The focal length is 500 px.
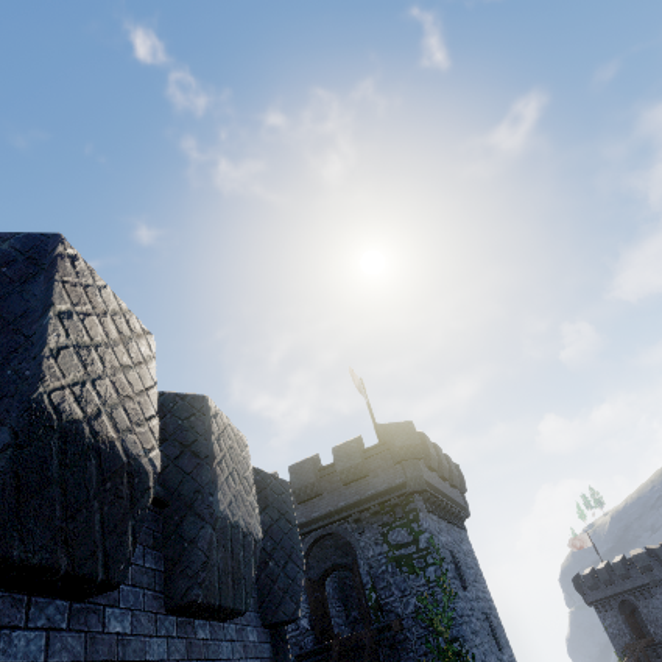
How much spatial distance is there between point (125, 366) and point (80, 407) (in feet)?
2.33

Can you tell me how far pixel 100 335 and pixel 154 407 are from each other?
783 mm

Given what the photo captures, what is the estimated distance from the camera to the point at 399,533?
23547 millimetres

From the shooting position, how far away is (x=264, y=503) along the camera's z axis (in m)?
7.46

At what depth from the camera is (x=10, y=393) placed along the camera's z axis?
2455mm

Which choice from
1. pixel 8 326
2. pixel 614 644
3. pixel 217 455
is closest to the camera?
pixel 8 326

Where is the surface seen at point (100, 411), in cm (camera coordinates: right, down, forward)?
(-135, 46, 299)

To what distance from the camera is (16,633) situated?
268 cm

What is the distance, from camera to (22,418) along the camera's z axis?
94.4 inches

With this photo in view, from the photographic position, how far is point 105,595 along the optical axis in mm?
3495

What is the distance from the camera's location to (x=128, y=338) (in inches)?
144

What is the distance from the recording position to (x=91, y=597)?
3228 millimetres

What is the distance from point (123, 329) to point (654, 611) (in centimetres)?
6999

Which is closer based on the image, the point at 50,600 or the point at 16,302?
the point at 16,302

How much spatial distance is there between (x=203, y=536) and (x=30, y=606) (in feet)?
5.72

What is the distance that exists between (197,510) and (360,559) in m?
21.1

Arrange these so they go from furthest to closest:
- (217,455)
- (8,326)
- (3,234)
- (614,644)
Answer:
(614,644)
(217,455)
(3,234)
(8,326)

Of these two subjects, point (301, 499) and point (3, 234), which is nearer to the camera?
point (3, 234)

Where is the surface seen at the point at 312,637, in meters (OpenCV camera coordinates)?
(-0.82, 13.21, 23.23)

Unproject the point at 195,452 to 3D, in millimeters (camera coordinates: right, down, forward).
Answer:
(-1285, 1126, 4861)

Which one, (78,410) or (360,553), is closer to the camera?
(78,410)

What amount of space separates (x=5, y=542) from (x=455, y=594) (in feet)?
74.5

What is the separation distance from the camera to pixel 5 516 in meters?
2.33
